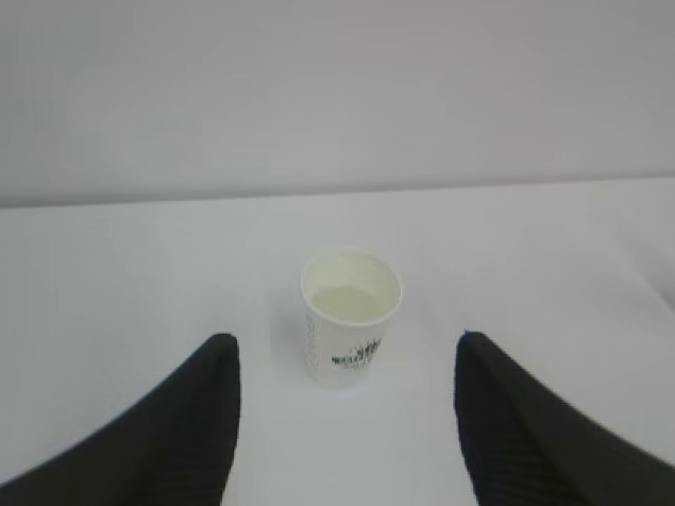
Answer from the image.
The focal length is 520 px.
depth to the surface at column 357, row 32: 567 millimetres.
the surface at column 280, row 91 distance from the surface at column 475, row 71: 236 millimetres.
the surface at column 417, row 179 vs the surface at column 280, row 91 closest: The surface at column 280, row 91.
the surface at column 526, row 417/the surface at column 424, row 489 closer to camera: The surface at column 526, row 417.
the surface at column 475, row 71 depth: 626 millimetres.
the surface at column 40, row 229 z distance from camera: 593 millimetres.
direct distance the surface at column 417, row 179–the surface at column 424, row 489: 423 millimetres.
